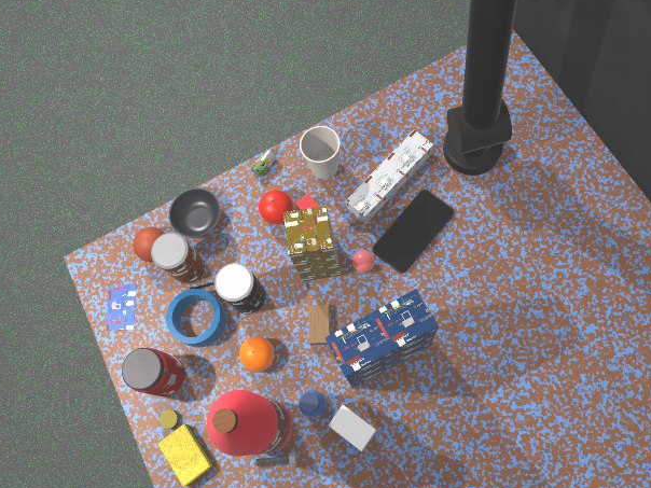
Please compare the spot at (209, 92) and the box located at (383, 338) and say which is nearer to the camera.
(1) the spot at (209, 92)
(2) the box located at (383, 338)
2
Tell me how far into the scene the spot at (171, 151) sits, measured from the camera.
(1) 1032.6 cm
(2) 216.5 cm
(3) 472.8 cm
2
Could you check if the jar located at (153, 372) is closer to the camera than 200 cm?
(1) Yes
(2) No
1
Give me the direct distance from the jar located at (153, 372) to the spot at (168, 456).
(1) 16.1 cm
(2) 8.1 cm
1
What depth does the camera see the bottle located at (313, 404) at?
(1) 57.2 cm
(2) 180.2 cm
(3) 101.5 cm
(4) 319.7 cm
3
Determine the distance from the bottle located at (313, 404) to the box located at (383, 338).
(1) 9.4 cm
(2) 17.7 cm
2
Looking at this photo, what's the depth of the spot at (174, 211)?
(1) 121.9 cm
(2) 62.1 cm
1
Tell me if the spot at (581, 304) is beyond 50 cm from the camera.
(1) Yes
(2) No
1
